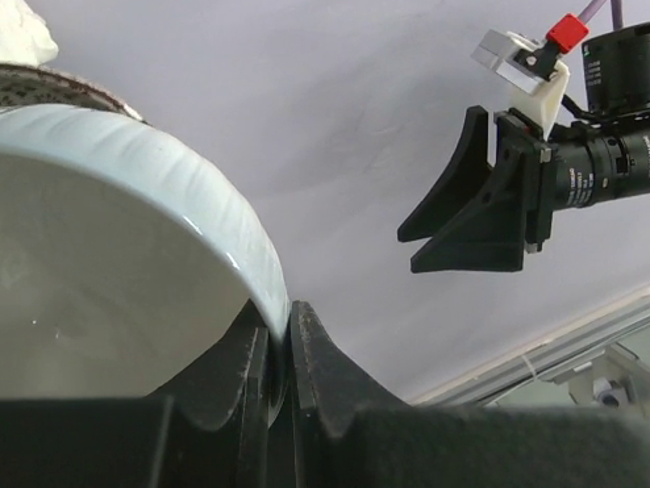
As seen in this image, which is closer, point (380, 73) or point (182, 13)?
point (182, 13)

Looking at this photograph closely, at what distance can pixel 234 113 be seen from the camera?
1.622 ft

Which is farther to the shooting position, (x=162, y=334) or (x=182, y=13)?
(x=182, y=13)

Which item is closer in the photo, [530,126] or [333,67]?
[530,126]

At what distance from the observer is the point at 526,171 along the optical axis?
1.157 ft

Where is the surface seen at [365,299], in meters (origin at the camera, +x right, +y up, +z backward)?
(0.052, -0.073, -0.693)

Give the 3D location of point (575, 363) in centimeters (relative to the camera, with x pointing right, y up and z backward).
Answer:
(38.1, -18.3, -81.3)

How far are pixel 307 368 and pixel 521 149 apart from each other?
29.6cm

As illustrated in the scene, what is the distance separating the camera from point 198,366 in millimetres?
93

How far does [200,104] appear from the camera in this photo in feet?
1.577

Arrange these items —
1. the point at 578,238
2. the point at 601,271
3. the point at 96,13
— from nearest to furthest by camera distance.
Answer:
the point at 96,13 → the point at 578,238 → the point at 601,271

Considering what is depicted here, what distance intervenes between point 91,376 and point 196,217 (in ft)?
0.330

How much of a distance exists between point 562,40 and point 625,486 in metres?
0.354

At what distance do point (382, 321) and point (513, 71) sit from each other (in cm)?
44.1

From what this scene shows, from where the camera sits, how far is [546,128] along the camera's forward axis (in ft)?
1.195

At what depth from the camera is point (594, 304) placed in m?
0.804

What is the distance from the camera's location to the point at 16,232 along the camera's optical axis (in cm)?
15.6

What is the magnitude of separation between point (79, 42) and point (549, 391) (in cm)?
82.5

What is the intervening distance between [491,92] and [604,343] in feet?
1.551

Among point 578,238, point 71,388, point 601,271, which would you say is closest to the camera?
point 71,388

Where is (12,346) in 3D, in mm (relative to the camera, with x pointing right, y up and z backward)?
(-106, -35, -166)

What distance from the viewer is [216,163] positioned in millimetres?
522

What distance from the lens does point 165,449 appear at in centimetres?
4.0
